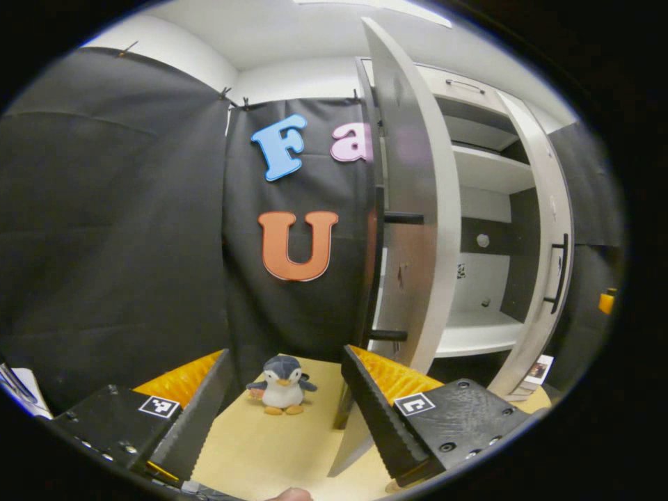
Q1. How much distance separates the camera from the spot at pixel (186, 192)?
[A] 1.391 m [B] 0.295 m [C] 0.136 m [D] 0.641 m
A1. D

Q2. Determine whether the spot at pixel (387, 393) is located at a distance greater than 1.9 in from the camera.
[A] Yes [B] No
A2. A

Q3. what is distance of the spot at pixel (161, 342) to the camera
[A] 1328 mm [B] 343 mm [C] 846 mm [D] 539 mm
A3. D

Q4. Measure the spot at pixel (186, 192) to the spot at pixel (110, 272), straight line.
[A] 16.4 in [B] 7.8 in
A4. A

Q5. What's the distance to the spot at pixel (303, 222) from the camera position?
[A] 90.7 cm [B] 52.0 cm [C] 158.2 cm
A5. A

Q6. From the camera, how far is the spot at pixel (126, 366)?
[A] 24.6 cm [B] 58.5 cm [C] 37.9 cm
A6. C

